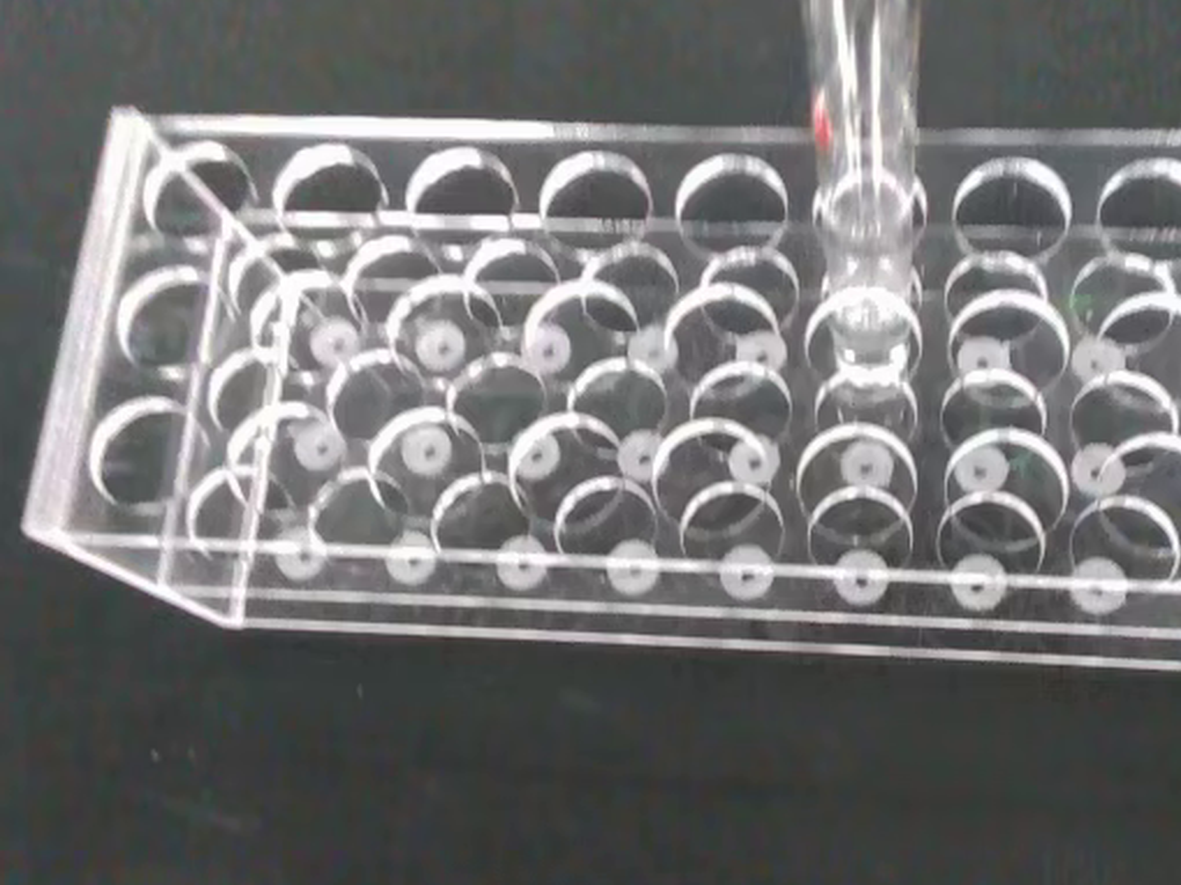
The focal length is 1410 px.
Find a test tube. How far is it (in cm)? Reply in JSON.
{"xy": [862, 5], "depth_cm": 19.1}
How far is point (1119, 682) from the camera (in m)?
0.286
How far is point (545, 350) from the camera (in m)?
0.312
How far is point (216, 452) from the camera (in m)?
0.286
